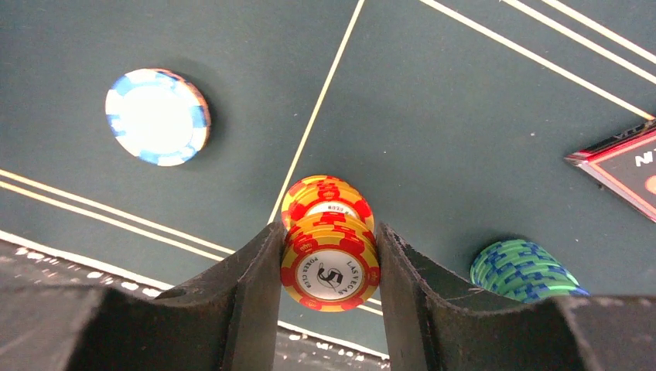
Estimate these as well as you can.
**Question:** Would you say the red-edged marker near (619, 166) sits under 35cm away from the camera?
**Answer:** Yes

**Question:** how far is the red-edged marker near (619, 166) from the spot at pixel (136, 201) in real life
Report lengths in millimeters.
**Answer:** 236mm

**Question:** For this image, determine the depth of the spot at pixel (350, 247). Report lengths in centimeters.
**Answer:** 12.2cm

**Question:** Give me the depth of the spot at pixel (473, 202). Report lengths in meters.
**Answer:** 0.170m

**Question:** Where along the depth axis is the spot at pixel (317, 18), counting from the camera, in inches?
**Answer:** 5.3in

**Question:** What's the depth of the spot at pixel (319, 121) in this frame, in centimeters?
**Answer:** 15.3cm

